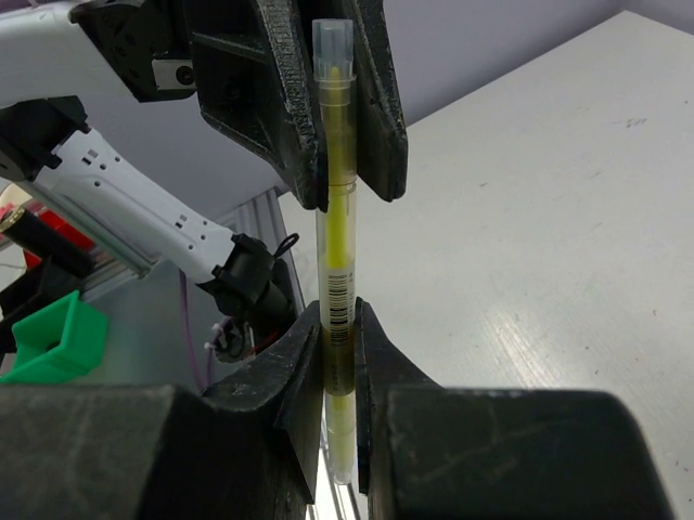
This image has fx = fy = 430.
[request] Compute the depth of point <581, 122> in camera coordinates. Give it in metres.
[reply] roughly 0.615 m
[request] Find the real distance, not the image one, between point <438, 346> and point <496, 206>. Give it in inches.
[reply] roughly 8.6 in
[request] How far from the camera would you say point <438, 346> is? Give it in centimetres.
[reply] roughly 49.9 cm
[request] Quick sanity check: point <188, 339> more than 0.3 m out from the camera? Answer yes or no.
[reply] yes
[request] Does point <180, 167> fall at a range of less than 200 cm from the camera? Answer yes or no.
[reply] yes
